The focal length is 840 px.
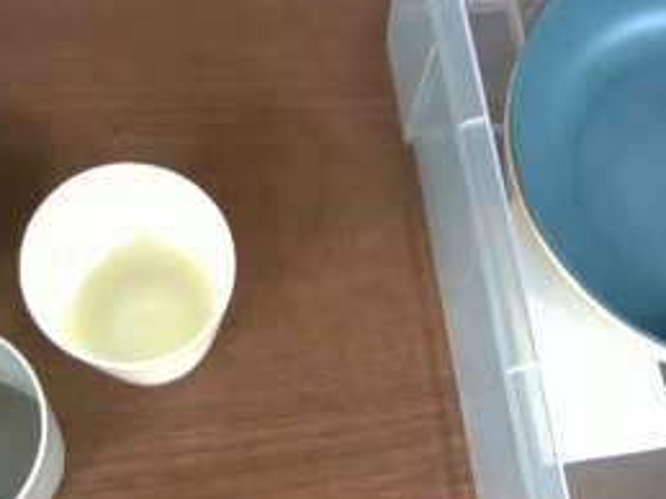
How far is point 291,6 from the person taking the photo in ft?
1.458

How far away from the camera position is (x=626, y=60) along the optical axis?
40.9 cm

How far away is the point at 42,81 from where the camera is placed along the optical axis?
0.414 metres

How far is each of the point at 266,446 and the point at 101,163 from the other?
6.19 inches

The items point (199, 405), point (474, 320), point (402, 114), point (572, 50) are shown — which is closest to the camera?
point (474, 320)

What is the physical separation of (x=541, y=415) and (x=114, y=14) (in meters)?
0.308

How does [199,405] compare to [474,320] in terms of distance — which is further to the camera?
[199,405]

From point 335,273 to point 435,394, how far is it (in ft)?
0.238

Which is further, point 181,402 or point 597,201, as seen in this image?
point 597,201

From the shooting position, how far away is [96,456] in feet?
1.154

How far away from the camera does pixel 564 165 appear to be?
0.394 m

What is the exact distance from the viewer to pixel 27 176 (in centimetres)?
39.5

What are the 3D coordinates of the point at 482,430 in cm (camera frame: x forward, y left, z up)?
(34.2, -6.1, -7.5)

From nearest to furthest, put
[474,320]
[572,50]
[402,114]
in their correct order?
1. [474,320]
2. [572,50]
3. [402,114]

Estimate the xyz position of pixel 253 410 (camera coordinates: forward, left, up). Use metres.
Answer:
(0.366, 0.036, -0.071)

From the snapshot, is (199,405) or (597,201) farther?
(597,201)

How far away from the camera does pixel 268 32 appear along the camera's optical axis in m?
0.438

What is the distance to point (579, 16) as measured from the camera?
15.25 inches

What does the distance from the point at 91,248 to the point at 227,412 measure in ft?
0.304

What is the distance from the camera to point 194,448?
0.358 m

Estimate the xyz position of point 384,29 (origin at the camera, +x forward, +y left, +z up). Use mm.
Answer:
(445, -26, 114)

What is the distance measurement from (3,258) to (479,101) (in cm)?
23.1

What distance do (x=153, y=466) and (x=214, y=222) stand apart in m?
0.117
